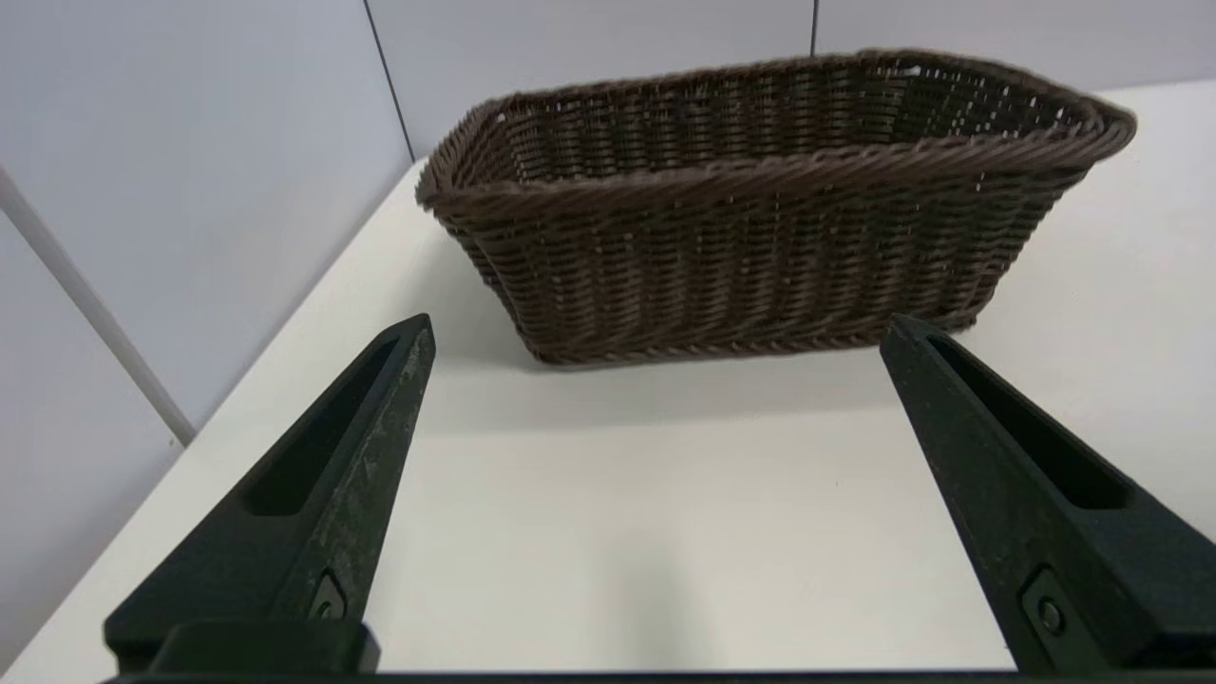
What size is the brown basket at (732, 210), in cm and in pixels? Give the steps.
Actual size ≈ 25.3 cm
Edges: (456, 239), (1082, 177)
Size in pixels = √((1082 - 456)² + (239 - 177)²) = 629 px
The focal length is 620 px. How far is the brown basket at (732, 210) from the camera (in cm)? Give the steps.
Depth = focal length × actual size / size in pixels = 620 × 25.3 / 629 = 24.9 cm
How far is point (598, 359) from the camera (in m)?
0.316
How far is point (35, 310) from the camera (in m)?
0.245
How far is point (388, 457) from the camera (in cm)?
9.5
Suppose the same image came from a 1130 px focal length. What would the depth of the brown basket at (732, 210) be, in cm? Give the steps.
Depth = focal length × actual size / size in pixels = 1130 × 25.3 / 629 = 45.5 cm
